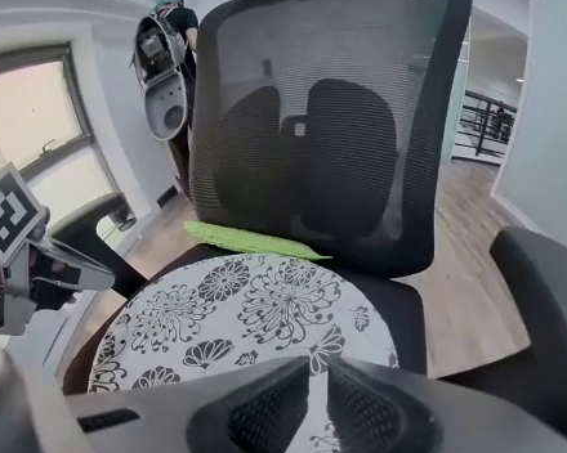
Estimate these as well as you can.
(1) Locate a cushion with one point.
Solution: (240,306)
(2) Judging by depth only, is the spot at (317,251) nearer to the viewer than the spot at (485,191)?
Solution: Yes
(3) Who's closer to the camera, the spot at (357,252) or the spot at (480,180)?
Solution: The spot at (357,252)
